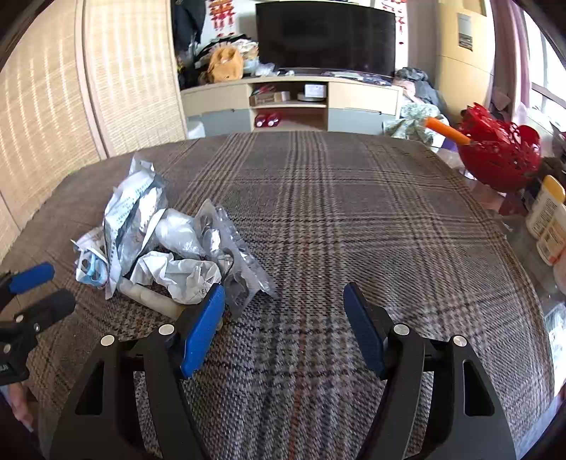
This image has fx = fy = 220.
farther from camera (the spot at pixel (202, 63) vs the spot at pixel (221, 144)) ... the spot at pixel (202, 63)
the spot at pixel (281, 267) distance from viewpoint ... 16.4 cm
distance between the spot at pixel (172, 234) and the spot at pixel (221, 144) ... 27.3 cm
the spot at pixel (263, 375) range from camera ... 10.6 cm
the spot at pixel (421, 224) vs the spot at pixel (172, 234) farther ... the spot at pixel (421, 224)
